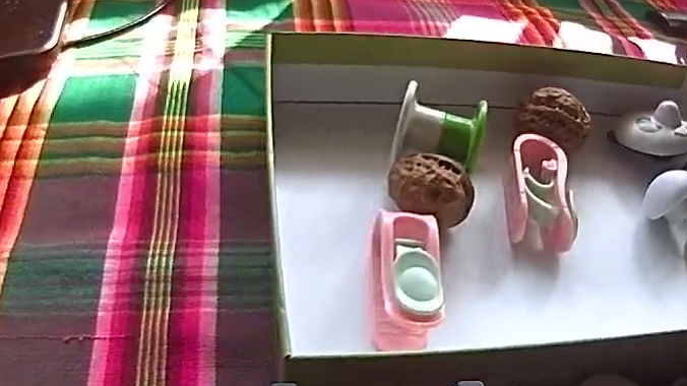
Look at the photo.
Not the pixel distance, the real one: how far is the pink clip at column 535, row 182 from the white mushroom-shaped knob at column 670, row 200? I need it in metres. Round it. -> about 0.06 metres
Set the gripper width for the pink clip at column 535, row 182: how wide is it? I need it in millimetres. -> about 24 millimetres
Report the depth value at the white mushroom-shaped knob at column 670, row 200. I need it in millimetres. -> about 229 millimetres
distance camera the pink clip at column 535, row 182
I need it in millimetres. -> about 227 millimetres
